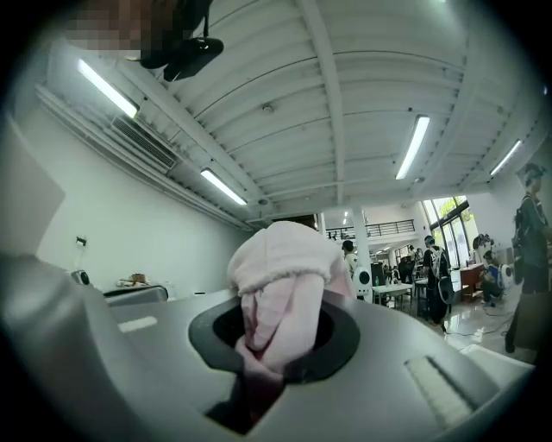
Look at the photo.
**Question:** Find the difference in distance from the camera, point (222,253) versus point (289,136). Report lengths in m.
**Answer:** 1.90 m.

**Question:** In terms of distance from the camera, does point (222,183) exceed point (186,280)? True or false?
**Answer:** False.

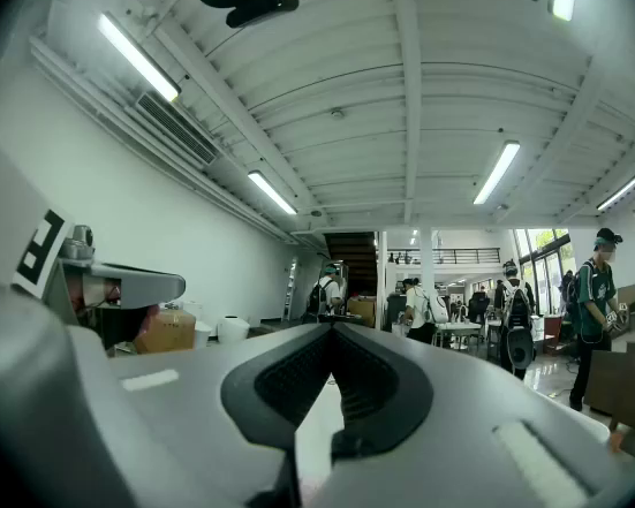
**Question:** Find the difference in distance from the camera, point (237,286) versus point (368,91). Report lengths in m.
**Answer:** 2.31 m.

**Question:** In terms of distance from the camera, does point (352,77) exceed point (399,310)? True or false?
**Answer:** False.

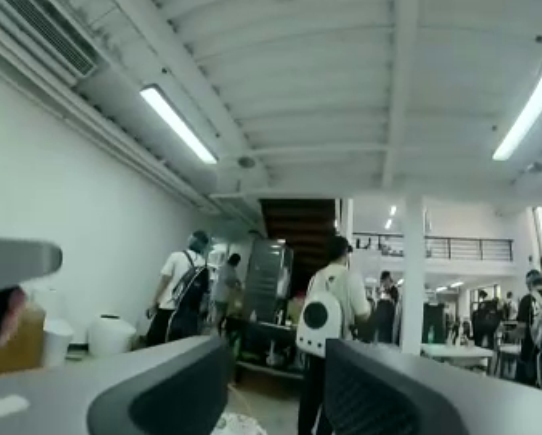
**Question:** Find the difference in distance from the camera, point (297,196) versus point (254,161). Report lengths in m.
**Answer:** 0.94 m.

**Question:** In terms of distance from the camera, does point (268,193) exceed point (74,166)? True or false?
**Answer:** True.

